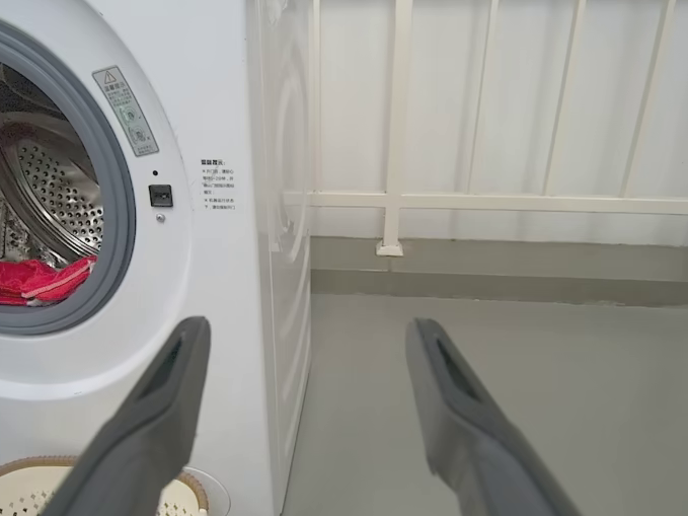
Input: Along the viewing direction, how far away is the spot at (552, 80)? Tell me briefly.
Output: Depth: 1.26 m.
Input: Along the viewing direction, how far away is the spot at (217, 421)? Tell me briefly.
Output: Depth: 0.54 m.
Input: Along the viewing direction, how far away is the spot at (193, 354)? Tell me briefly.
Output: Depth: 0.08 m.
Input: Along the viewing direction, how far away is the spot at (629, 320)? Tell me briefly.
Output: Depth: 1.19 m.
